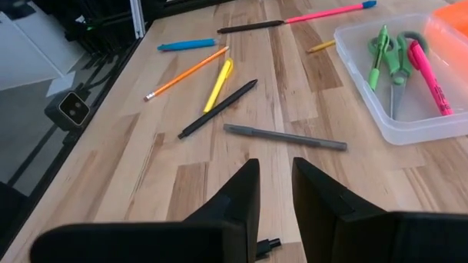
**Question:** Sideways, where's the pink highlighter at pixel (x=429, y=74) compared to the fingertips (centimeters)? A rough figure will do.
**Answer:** right: 20

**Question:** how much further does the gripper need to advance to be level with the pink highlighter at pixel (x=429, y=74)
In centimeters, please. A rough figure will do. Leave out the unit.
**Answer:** 20

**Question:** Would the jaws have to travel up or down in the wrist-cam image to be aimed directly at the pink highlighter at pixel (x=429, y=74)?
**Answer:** up

